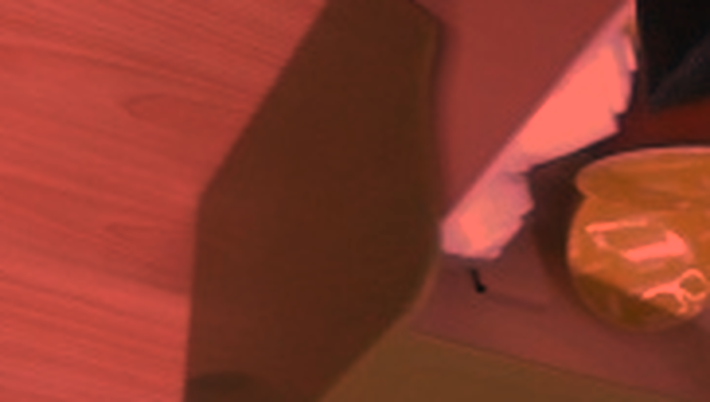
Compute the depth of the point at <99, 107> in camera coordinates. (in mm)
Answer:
290mm
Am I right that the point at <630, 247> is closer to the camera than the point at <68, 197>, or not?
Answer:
yes
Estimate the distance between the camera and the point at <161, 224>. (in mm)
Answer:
338mm
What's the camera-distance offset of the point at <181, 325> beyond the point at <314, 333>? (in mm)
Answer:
187mm
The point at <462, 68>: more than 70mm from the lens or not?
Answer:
yes
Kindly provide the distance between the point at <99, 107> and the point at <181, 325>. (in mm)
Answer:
132mm
